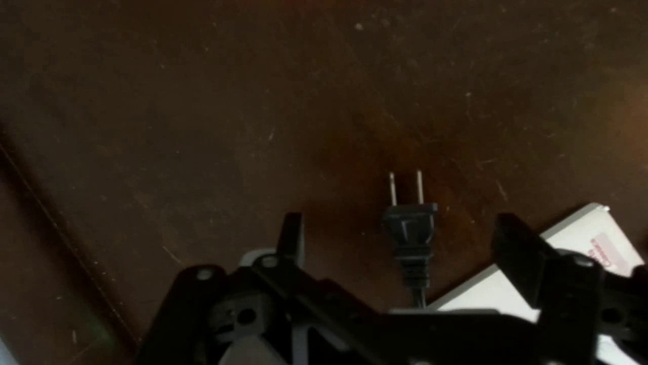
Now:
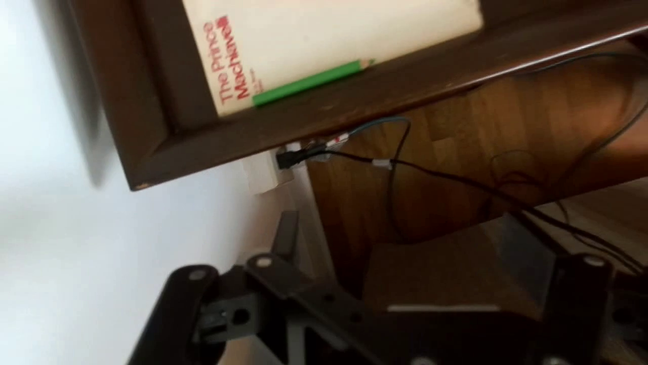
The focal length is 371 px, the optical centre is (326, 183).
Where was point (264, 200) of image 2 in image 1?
out of view
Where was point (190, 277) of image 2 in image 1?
on the gripper
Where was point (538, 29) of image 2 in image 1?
out of view
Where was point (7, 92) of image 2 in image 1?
out of view
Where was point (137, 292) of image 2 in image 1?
out of view
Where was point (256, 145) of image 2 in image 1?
out of view
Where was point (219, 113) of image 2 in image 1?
out of view
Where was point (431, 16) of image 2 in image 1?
out of view
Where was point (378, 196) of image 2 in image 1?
hidden
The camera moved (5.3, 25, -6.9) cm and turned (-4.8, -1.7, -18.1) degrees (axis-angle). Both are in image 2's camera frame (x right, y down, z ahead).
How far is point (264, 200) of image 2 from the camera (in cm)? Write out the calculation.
Match in image 1: out of view, so can't triangulate
Estimated depth ≈ 59.5 cm
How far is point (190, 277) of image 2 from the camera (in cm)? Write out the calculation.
Match in image 1: it moves with the camera, so can't triangulate
Estimated depth ≈ 10.4 cm
